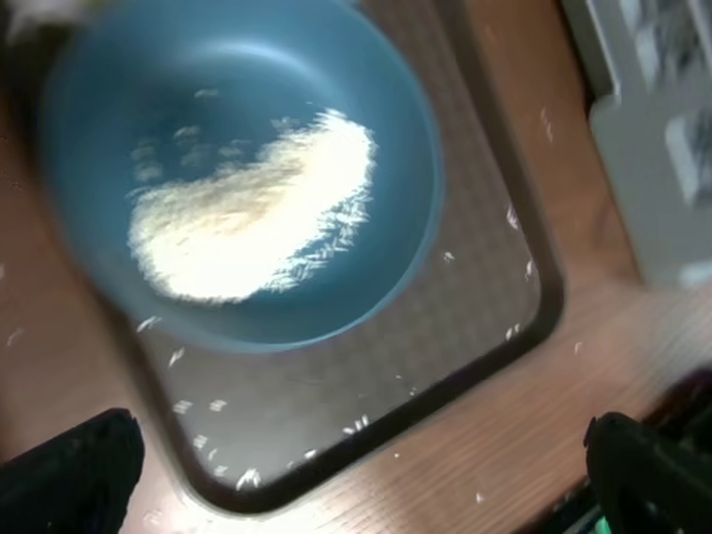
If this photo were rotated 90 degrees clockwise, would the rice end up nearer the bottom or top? top
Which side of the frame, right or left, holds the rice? left
